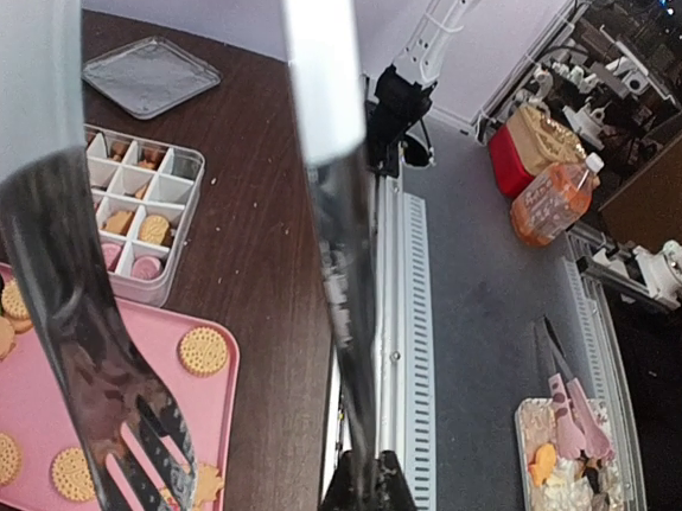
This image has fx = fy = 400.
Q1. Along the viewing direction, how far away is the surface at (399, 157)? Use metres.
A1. 0.664

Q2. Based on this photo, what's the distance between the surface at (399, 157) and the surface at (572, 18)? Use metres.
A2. 0.464

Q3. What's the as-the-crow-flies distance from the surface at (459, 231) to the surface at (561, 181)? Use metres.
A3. 0.196

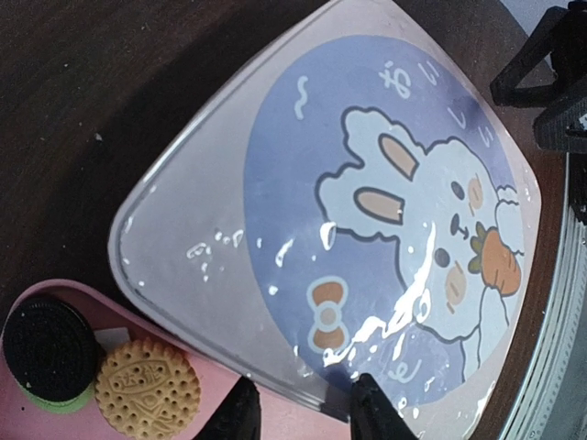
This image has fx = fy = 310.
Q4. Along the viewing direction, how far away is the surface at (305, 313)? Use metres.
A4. 0.088

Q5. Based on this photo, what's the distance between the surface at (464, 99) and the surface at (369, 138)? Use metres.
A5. 0.078

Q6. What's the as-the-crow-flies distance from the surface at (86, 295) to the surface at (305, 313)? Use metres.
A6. 0.098

